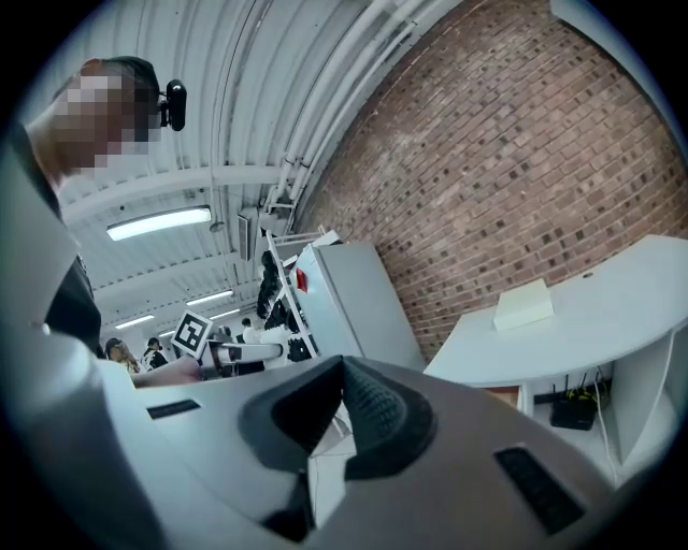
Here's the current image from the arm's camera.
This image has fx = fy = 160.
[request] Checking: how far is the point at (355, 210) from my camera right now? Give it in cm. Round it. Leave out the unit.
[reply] 142
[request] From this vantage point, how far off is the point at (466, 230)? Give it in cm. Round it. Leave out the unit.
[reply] 78
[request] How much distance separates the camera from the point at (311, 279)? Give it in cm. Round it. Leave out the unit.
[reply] 99
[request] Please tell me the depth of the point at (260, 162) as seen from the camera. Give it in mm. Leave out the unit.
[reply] 1548
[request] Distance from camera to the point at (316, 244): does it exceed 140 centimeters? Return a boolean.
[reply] false
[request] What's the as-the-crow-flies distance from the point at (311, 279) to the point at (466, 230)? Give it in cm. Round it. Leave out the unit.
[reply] 97
